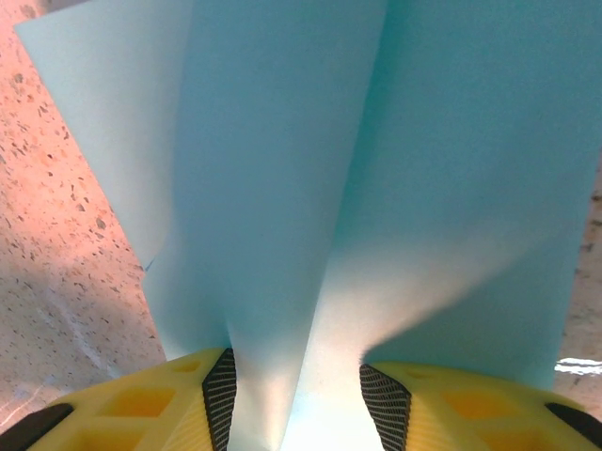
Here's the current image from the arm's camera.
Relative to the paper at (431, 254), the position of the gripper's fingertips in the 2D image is lower.
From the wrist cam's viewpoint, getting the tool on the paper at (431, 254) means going up.
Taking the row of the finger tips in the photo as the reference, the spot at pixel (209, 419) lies below it.
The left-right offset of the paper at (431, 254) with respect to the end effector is 2.2 cm right.
